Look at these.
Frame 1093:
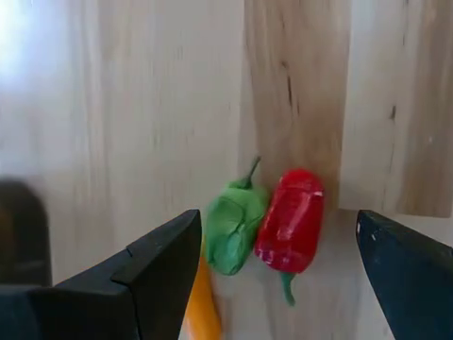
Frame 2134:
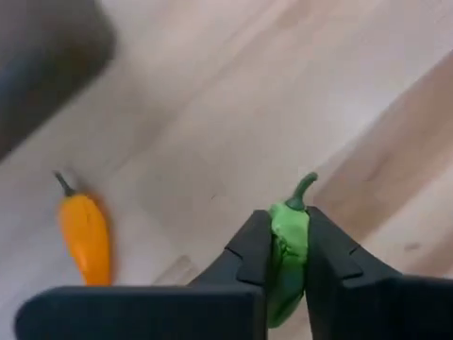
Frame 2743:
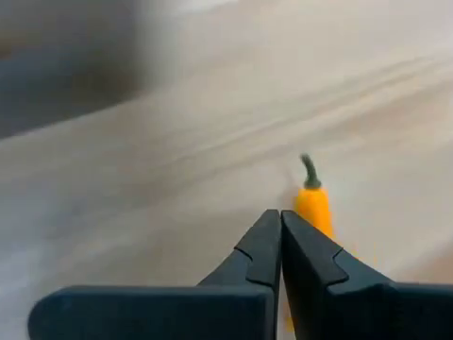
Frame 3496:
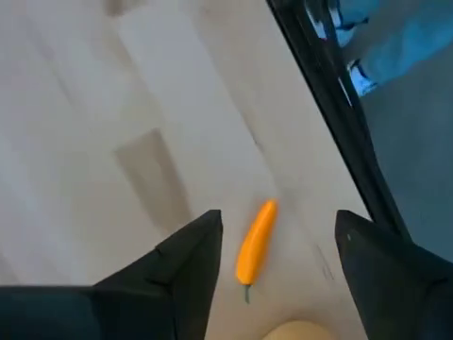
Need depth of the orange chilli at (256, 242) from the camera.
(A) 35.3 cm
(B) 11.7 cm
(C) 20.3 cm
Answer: C
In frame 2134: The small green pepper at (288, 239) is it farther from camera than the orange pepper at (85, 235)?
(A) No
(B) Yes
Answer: A
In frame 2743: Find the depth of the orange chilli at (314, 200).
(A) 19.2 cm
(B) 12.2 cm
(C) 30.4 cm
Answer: B
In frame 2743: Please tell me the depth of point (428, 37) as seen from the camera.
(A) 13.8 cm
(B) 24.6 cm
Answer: A
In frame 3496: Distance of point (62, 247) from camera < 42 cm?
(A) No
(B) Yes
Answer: B
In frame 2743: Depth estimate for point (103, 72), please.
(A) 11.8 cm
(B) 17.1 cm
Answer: A
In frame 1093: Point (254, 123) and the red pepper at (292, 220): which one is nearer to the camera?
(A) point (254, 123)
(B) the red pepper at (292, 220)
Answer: B
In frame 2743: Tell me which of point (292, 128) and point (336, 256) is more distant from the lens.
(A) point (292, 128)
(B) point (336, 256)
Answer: A
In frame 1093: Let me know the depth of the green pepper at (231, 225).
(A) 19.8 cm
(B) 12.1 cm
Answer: B
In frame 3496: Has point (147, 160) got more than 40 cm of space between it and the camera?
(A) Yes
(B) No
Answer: B
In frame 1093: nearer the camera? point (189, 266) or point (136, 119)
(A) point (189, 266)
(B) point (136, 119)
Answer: A
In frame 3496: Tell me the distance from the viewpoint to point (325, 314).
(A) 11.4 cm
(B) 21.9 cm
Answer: B
